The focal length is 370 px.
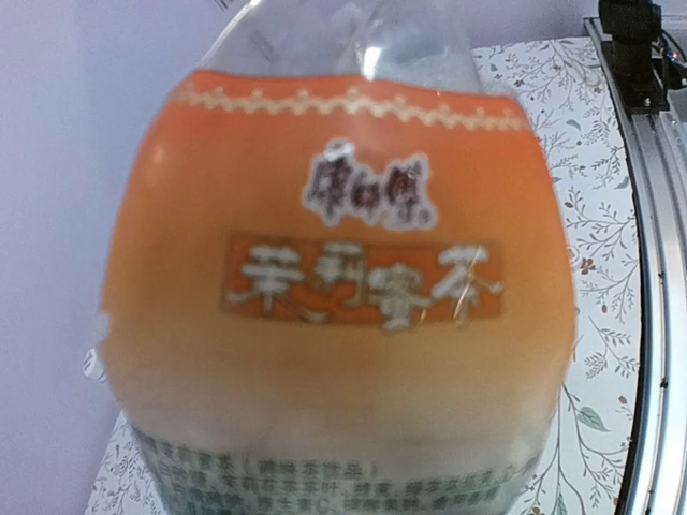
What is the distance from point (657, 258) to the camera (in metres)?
0.265

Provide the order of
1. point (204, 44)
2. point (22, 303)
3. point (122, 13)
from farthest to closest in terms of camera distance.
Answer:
point (204, 44)
point (122, 13)
point (22, 303)

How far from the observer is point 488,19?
592 millimetres

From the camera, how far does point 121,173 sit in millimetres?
569

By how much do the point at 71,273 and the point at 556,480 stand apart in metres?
0.698

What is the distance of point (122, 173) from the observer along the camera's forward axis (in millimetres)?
571

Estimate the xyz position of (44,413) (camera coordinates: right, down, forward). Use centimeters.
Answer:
(-49.7, 27.0, 43.5)

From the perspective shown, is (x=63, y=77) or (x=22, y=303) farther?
(x=63, y=77)

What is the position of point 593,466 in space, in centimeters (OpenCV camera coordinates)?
(20.4, 17.2, 21.2)

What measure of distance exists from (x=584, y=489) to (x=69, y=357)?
2.336ft

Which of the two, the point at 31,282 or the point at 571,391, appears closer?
the point at 571,391

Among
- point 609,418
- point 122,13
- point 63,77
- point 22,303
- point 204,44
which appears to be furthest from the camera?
point 204,44

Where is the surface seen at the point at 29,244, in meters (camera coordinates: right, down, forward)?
(-0.492, -0.014, 0.436)

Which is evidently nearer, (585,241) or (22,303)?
(585,241)

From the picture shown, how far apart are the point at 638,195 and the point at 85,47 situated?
2.820ft

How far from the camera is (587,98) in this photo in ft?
1.340

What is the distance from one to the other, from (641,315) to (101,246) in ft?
2.472

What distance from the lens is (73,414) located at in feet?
1.570

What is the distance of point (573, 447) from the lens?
0.752 feet

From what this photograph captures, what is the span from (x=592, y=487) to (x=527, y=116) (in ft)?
1.499

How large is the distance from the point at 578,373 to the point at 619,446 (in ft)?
0.253

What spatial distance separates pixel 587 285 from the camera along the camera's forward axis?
0.296 metres

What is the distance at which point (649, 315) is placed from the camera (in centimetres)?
24.7
